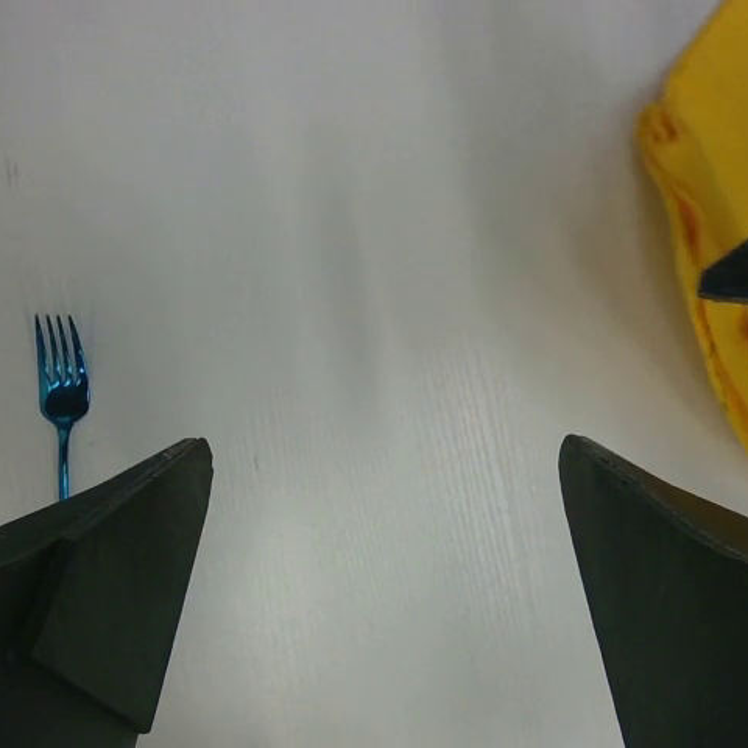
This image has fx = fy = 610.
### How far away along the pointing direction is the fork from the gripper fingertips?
Something like 4.5 inches.

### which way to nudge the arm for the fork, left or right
Left, as far as I can tell.

